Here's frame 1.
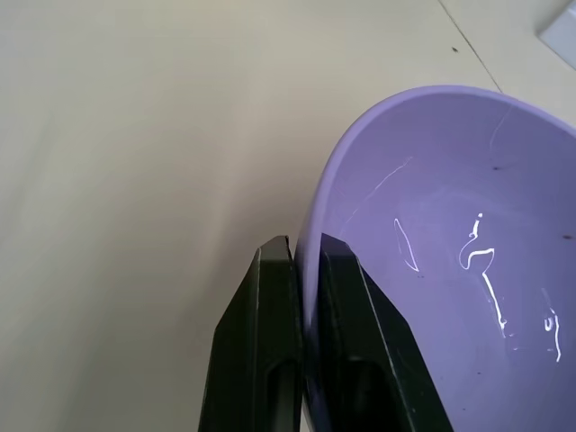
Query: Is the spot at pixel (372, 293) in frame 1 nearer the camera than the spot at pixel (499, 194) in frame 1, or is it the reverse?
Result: The spot at pixel (372, 293) in frame 1
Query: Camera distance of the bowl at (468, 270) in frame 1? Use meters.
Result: Around 0.142 metres
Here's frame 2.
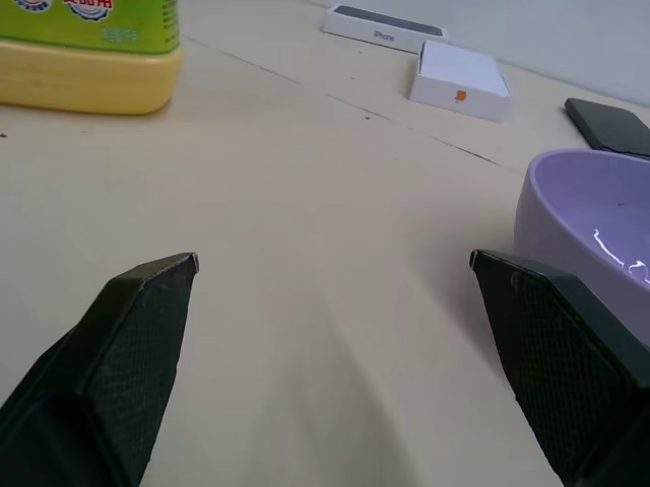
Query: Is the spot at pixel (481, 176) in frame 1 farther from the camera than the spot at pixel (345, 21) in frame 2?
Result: No
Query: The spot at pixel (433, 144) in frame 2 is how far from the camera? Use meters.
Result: Around 0.314 metres
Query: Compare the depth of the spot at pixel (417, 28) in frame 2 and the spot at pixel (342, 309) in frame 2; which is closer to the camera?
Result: The spot at pixel (342, 309) in frame 2
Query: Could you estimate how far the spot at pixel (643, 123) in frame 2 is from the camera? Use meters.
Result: Around 0.428 metres
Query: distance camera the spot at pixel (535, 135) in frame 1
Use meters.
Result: Around 0.120 metres
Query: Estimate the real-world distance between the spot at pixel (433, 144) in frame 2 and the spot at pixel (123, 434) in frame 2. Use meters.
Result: Around 0.299 metres
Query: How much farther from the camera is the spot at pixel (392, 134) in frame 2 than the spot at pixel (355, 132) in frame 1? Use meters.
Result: 0.233 metres
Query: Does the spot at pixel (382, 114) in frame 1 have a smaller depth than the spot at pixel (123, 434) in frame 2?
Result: No
